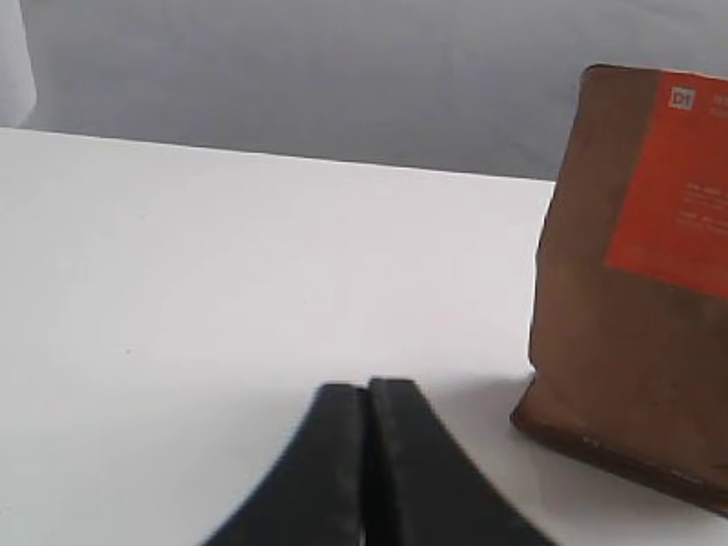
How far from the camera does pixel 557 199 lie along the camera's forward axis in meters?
0.37

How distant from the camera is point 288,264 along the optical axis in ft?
1.79

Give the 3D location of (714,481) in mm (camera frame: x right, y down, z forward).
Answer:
(147, 87, 383)

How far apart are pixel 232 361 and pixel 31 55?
21.44 inches

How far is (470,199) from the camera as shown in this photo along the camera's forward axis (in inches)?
24.78

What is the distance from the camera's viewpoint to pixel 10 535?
0.36m

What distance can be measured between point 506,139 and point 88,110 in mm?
417

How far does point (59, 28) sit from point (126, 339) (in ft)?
1.61

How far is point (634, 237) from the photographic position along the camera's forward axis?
14.08 inches

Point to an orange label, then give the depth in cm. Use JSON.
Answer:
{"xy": [708, 284], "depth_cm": 34.8}

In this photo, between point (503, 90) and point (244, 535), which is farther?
point (503, 90)

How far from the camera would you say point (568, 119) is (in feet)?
2.71

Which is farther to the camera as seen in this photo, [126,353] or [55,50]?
[55,50]

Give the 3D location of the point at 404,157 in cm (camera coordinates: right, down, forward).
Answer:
(4.0, -11.3, 87.1)

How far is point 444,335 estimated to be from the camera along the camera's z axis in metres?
0.49

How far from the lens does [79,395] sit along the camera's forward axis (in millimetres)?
436

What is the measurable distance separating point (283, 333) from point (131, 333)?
0.08 meters

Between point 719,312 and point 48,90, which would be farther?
point 48,90
